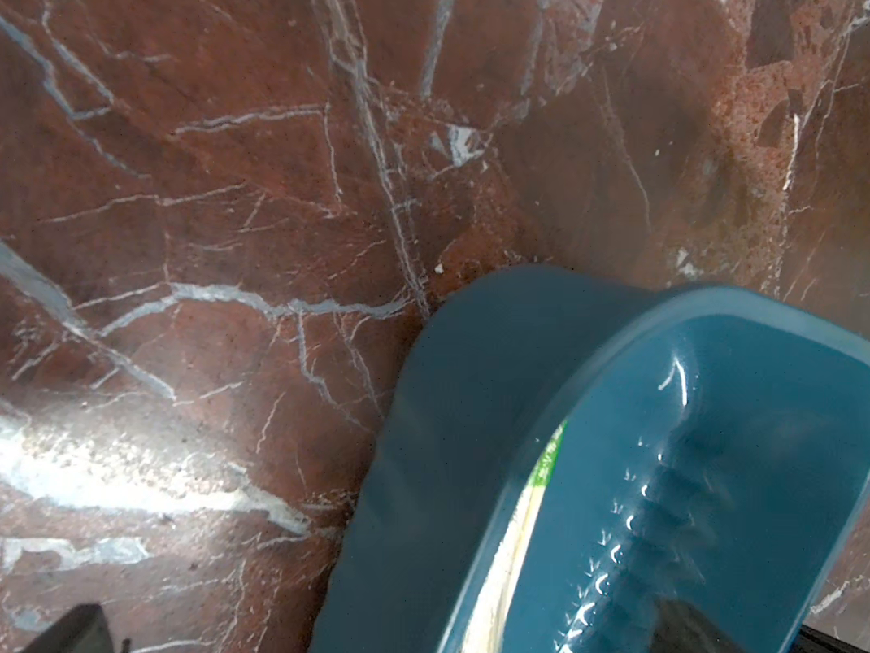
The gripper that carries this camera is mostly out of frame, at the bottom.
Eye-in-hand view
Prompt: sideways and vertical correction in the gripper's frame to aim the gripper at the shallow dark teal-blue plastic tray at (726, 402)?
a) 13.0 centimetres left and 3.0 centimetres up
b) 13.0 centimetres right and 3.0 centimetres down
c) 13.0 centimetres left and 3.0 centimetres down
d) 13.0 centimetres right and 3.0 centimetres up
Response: b)

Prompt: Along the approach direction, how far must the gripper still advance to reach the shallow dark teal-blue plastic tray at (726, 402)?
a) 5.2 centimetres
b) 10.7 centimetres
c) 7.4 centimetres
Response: b)

